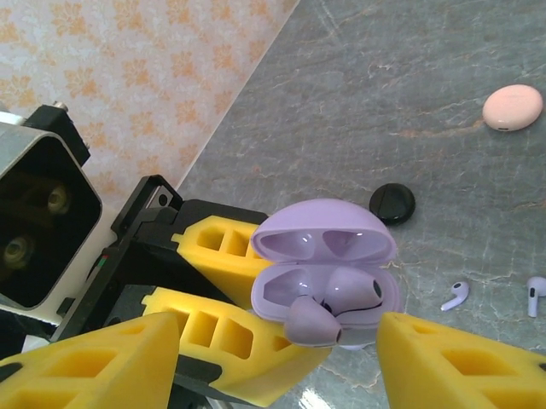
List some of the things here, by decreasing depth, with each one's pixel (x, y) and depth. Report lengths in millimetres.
1. purple wireless earbud: [347, 289]; 98 mm
2. purple wireless earbud: [307, 322]; 97 mm

